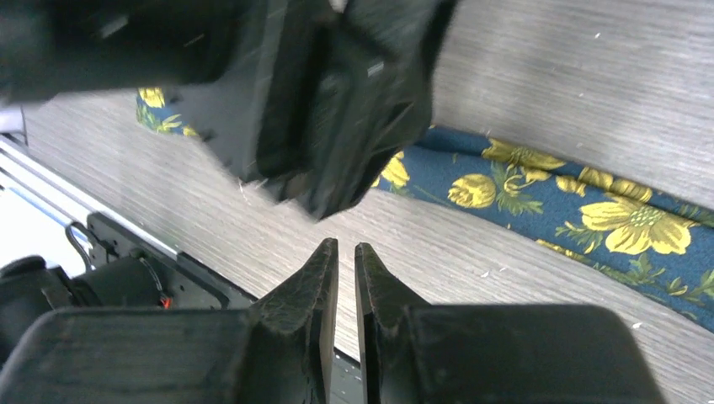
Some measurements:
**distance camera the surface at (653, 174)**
16.8 centimeters

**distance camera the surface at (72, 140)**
38.2 centimeters

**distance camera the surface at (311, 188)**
10.2 centimeters

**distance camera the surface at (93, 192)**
39.1 centimeters

